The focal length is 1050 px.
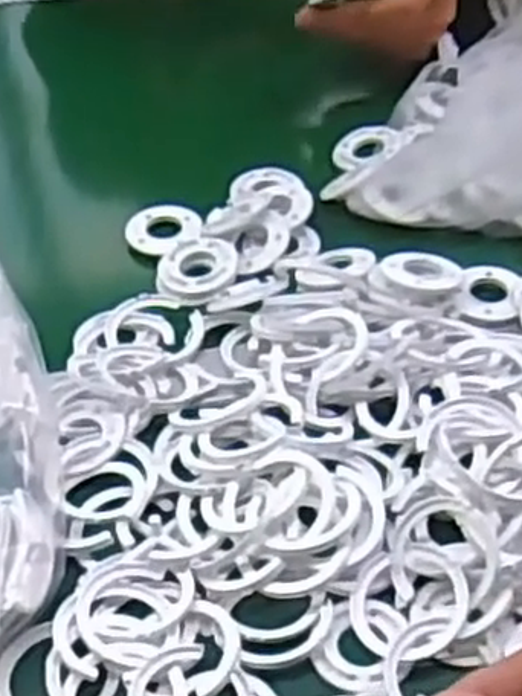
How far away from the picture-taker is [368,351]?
1.693 feet

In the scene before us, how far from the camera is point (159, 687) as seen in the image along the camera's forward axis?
1.370 feet

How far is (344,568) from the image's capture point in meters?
0.442

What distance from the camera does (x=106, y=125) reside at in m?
1.000

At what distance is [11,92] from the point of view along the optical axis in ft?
3.173

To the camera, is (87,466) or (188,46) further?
(188,46)

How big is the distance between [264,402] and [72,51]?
22.15 inches

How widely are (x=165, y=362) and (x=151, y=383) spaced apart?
0.058 feet

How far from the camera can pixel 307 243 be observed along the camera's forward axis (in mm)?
628

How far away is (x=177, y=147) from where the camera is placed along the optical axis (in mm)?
1019

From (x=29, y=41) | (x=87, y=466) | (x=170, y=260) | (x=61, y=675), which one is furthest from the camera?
(x=29, y=41)

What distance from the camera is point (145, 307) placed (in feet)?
1.901

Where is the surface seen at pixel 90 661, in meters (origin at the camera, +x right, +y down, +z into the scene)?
(-0.070, 0.128, 0.421)

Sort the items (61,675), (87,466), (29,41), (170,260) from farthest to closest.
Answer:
(29,41)
(170,260)
(87,466)
(61,675)

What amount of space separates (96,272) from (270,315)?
19.86 inches

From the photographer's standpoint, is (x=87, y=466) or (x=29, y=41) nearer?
(x=87, y=466)

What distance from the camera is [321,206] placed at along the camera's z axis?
2.127 feet

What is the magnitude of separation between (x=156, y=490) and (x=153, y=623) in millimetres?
68

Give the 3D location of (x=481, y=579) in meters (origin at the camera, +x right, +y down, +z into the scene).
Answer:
(0.092, 0.096, 0.425)

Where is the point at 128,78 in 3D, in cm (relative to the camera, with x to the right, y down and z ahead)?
(-11.5, -23.4, 99.0)

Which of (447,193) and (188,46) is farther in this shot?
(188,46)

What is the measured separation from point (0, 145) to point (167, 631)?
0.648 meters

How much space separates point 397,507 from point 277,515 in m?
0.056
